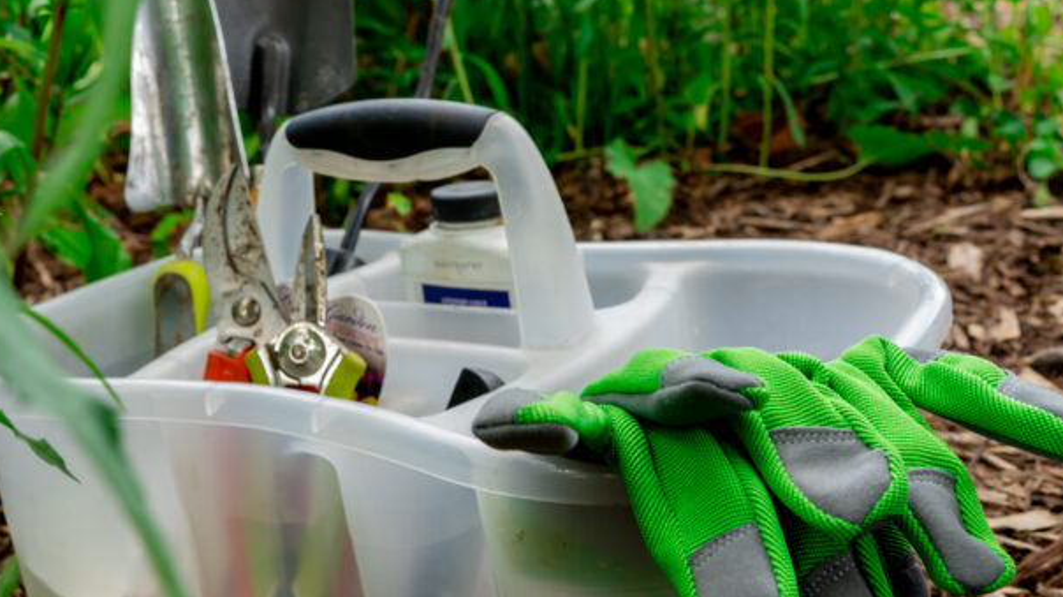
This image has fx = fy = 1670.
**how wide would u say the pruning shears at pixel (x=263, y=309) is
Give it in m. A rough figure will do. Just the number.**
0.06

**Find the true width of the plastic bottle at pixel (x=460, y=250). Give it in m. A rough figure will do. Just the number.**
0.06

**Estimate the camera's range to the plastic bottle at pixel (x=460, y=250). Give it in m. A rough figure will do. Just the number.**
0.83

